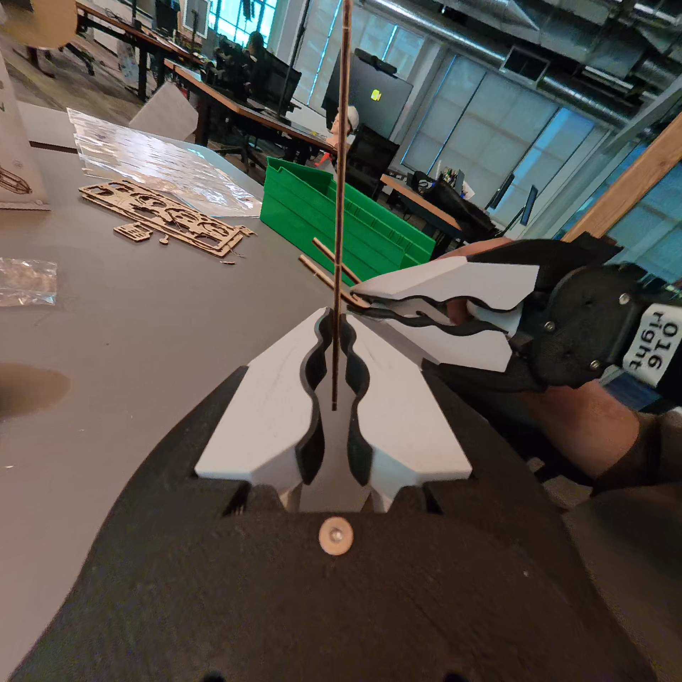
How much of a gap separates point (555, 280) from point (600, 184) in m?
6.283

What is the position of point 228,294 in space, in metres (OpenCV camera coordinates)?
(-0.128, -0.053, 0.326)

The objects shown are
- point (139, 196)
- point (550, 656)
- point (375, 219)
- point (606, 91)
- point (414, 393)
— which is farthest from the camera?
point (606, 91)

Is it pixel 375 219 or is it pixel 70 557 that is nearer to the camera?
pixel 70 557

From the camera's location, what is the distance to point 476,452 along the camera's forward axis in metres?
0.069

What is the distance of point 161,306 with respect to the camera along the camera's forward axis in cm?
26.8

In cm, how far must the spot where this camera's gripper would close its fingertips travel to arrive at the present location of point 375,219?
52.5

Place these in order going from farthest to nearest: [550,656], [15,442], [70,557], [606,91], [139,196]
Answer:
[606,91], [139,196], [15,442], [70,557], [550,656]

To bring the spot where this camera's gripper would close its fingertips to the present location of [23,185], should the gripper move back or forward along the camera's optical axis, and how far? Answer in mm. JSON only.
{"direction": "forward", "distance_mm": 125}

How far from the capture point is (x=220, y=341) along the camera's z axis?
0.268 metres

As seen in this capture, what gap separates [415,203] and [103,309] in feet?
5.389

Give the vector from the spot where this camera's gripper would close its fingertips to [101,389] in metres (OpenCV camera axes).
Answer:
(-0.160, 0.047, 0.038)

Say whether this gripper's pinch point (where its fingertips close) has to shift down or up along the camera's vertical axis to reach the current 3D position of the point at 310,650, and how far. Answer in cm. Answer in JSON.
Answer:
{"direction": "down", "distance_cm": 5.6}

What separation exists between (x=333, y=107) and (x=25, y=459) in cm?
373.5

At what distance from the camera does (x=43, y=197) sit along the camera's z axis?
0.290 meters

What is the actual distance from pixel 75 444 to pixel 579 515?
368 millimetres

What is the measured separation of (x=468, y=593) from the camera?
44mm

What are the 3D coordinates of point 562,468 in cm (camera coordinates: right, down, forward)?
(25.2, 14.5, 32.6)

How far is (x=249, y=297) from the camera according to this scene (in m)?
0.339

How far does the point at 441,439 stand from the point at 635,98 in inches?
260.56

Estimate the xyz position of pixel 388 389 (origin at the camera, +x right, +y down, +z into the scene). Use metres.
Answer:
(0.014, 0.015, 0.086)

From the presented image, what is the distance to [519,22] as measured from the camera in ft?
11.775

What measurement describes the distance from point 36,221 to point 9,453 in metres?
0.249

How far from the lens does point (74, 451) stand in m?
0.161

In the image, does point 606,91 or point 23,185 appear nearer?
point 23,185

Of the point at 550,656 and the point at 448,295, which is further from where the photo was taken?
the point at 448,295

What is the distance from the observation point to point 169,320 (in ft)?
0.849
